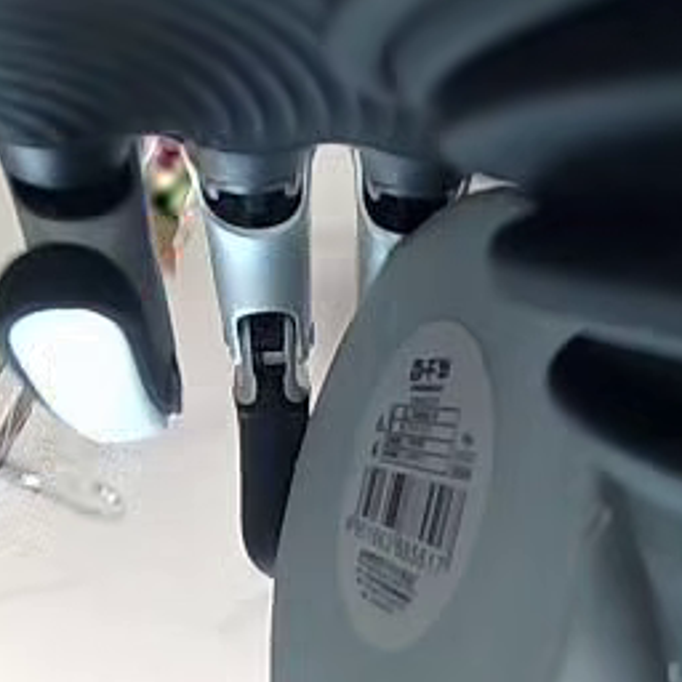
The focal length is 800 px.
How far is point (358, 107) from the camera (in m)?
0.078
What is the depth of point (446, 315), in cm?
9.9
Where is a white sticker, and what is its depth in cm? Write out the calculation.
Position in the image: (416, 483)
Opposite edges: (375, 644), (459, 327)
Span in the image = √((459 − 375)² + (644 − 327)²) = 328 px
Actual span ≈ 4.1 cm
Depth = focal length × actual span ÷ span in the image = 800 × 4.1 ÷ 328 = 10.0 cm
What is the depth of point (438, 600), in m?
0.092
